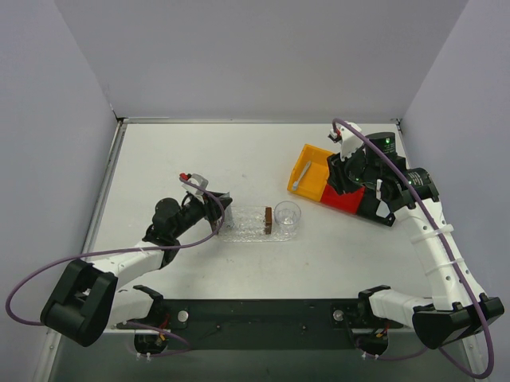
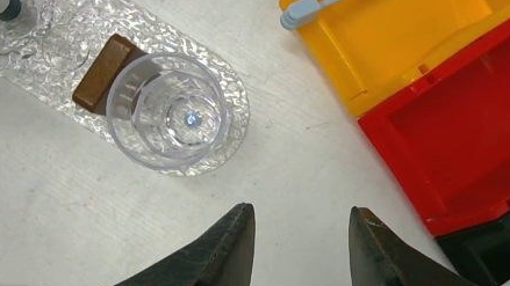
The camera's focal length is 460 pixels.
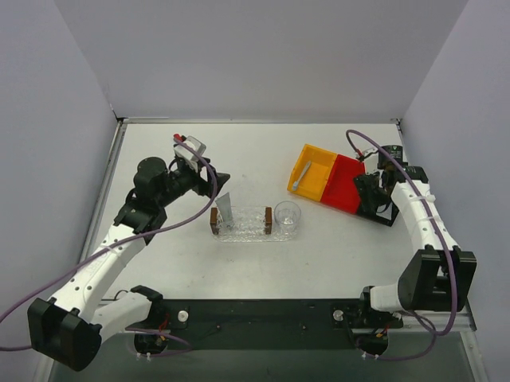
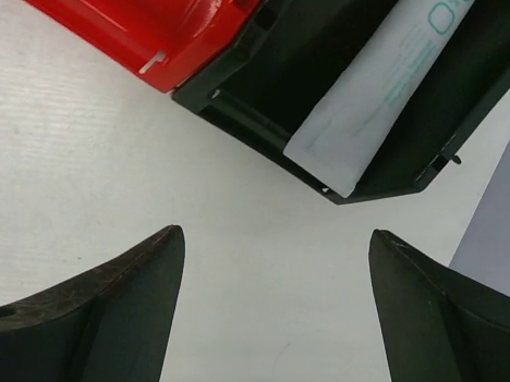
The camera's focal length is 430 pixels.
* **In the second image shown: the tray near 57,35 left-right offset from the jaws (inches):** left: 8.7
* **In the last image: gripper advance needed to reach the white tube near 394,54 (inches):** 4.3
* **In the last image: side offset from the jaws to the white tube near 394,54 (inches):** right: 2.4
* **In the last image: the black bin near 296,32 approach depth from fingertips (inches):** 5.4
